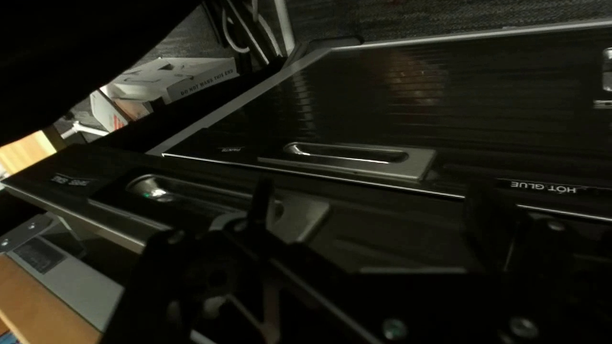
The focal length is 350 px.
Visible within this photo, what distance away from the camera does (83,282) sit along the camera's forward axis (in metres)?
0.322

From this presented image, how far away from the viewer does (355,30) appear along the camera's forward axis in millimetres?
1003

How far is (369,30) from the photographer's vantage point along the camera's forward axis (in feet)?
3.202

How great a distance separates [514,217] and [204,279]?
0.361 ft

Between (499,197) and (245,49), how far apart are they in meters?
1.312

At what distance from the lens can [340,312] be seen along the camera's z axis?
0.239 ft

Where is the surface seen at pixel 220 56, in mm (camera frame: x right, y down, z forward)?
(-356, -475, 1423)

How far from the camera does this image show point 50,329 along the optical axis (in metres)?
0.279

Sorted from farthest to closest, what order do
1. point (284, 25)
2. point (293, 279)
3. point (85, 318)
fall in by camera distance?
point (284, 25) → point (85, 318) → point (293, 279)

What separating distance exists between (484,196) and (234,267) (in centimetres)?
10.4

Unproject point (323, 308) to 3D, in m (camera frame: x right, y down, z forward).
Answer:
(0.003, 0.030, 0.077)

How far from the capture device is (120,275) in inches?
13.17

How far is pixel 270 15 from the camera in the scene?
3.797 feet

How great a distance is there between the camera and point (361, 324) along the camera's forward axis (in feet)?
0.226

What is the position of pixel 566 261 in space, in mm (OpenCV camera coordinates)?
(67, 23, 91)

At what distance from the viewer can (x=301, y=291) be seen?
3.25 inches

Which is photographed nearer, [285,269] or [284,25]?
[285,269]

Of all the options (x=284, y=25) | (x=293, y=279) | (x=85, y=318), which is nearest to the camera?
(x=293, y=279)

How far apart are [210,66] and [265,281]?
54.15 inches

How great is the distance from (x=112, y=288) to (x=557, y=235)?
0.324 meters

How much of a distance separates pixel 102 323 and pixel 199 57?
1.404 meters
